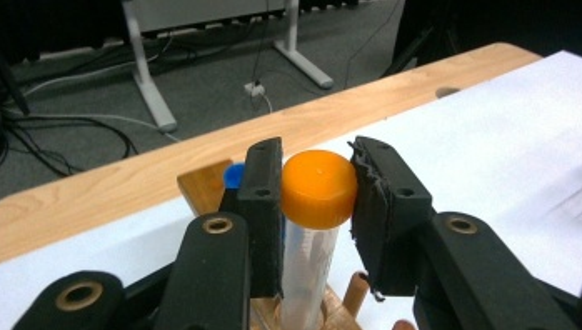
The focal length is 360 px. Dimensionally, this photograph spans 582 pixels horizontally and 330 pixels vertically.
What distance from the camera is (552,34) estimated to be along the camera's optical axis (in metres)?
1.066

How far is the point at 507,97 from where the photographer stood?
1.550 ft

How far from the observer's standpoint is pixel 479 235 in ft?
0.225

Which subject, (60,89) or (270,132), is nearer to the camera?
(270,132)

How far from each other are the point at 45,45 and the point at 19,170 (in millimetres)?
853

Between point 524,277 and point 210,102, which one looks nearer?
point 524,277

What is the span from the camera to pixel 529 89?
493 mm

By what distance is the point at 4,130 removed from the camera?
133.4 centimetres

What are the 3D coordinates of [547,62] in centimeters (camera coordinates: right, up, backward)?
(39.4, 15.8, -55.7)

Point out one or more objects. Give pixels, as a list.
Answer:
- orange-capped clear tube (311, 232)

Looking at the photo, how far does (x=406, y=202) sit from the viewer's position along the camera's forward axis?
0.074 m

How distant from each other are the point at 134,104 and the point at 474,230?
1644 millimetres

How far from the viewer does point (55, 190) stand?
340 mm

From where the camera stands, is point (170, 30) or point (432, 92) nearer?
point (432, 92)

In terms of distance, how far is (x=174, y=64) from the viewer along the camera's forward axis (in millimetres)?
1803

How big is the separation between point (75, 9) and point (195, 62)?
0.622 metres

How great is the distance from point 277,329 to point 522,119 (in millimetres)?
424

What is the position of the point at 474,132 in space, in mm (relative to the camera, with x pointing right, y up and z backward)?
(207, 37, -411)
